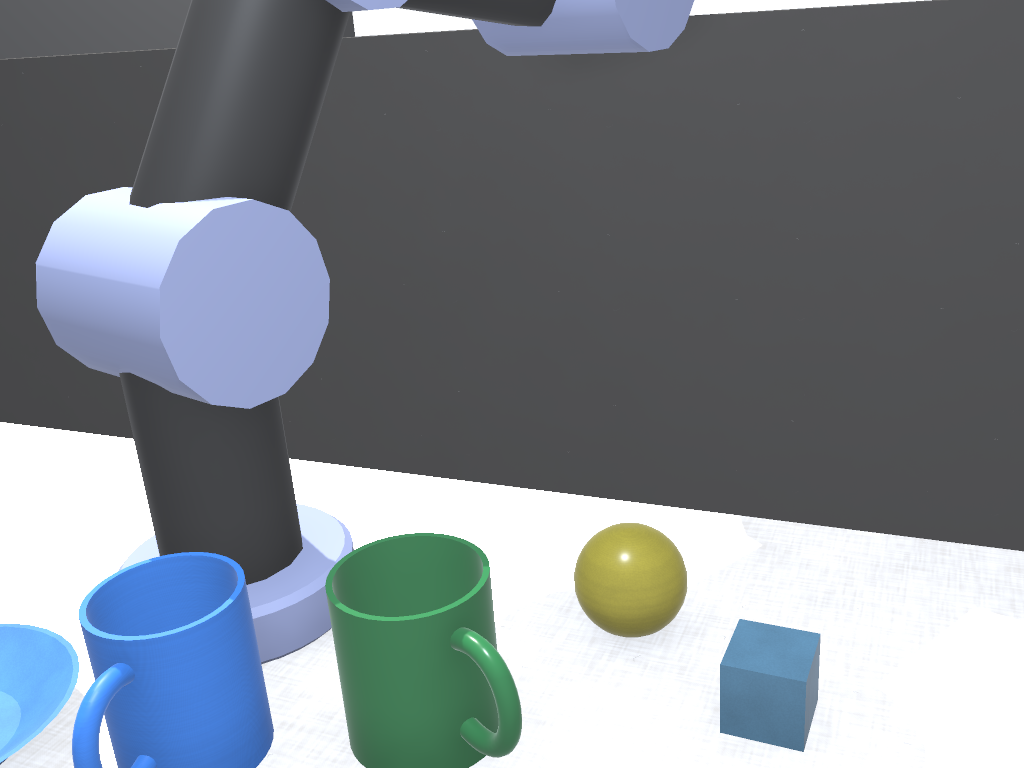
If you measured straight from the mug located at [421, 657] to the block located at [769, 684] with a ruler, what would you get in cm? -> They're about 15.4 cm apart.
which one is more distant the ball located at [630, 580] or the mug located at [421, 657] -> The farther one is the ball.
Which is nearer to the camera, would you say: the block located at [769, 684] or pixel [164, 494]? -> The block located at [769, 684] is closer.
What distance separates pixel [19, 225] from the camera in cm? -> It's about 100.0 cm away.
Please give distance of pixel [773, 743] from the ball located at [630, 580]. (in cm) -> Around 10.1 cm, point to point.
